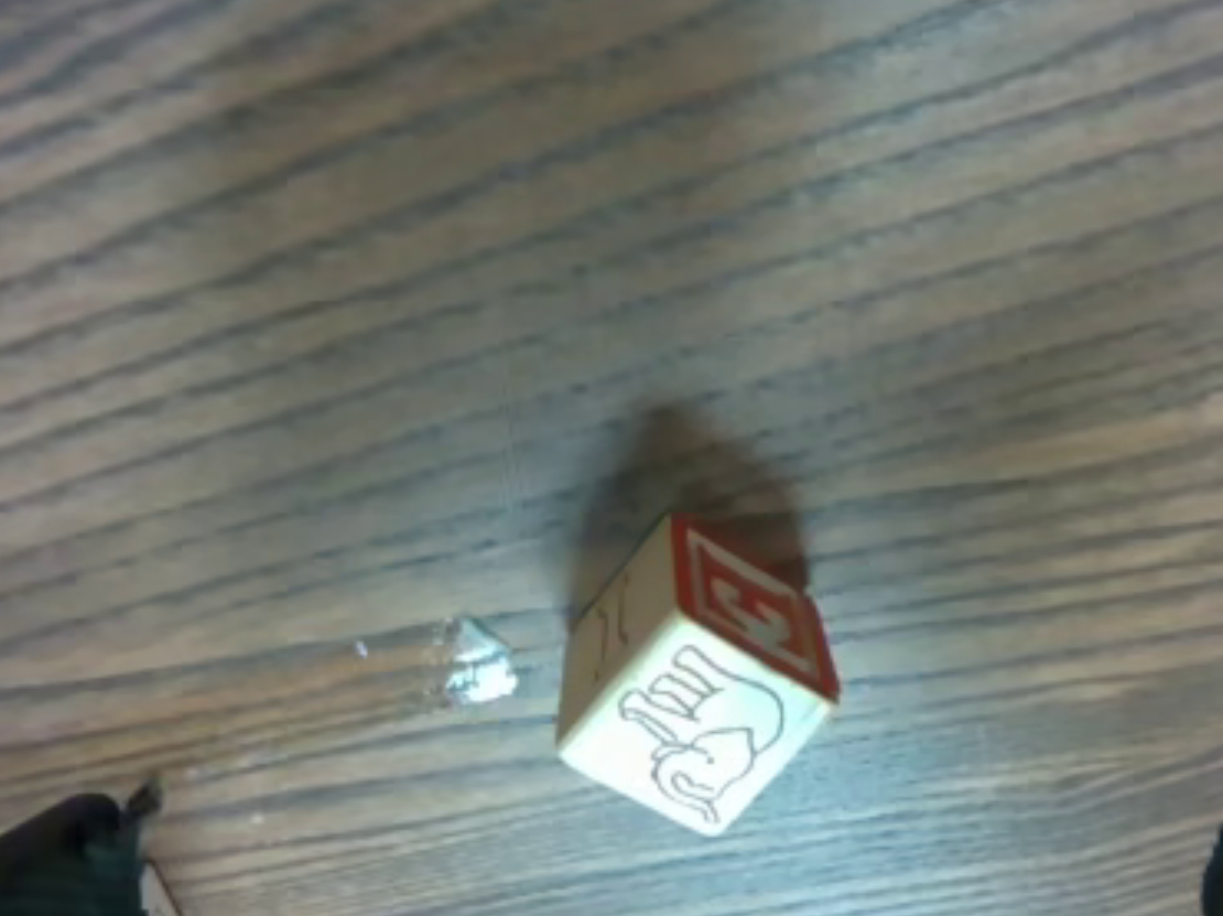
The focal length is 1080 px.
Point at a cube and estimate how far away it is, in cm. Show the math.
Position in the image: (699, 672)
Edges: (621, 791), (765, 574)
Span in the image = √((765 − 621)² + (791 − 574)²) = 260 px
True span ≈ 3.9 cm
Depth = focal length × true span / span in the image = 1080 × 3.9 / 260 = 16.2 cm
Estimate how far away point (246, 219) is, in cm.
14.7
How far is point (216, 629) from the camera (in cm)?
17.6
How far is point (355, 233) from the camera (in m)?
0.149
